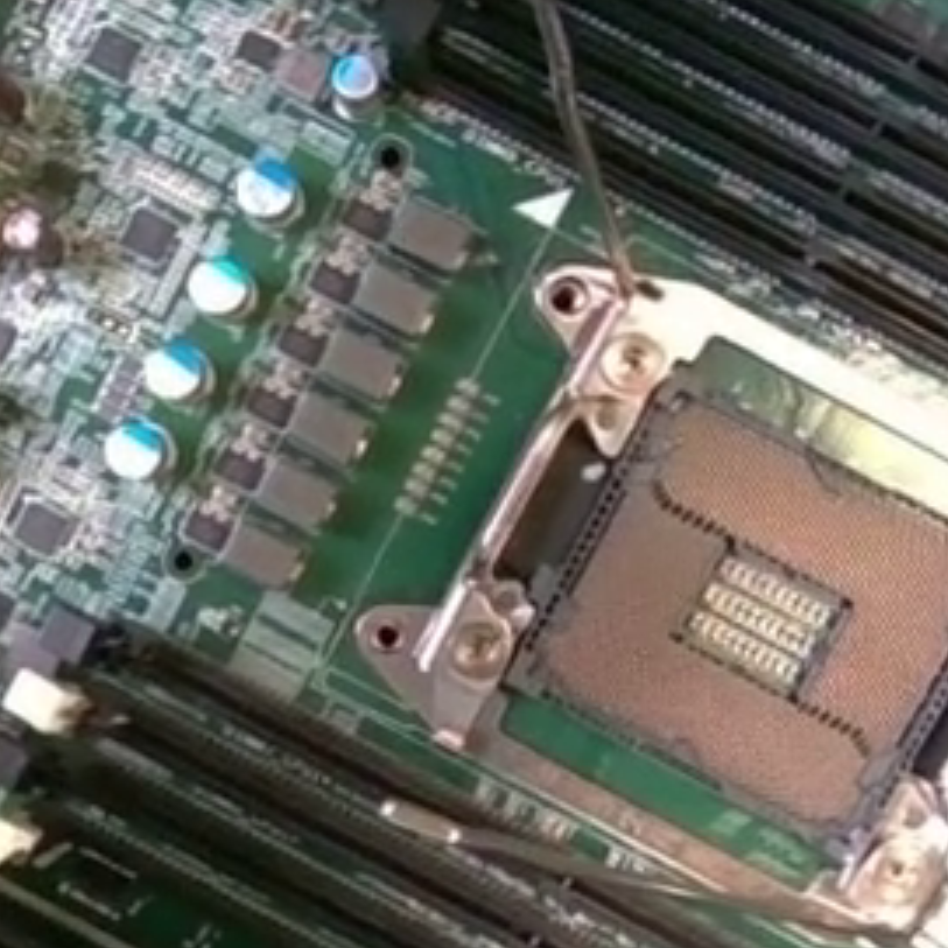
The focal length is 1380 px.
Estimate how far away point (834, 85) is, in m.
0.193
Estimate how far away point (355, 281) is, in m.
0.202
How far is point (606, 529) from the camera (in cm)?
20.2
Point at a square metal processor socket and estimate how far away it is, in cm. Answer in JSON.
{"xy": [760, 613], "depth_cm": 20.4}
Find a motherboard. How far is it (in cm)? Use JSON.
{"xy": [334, 673], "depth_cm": 20.9}
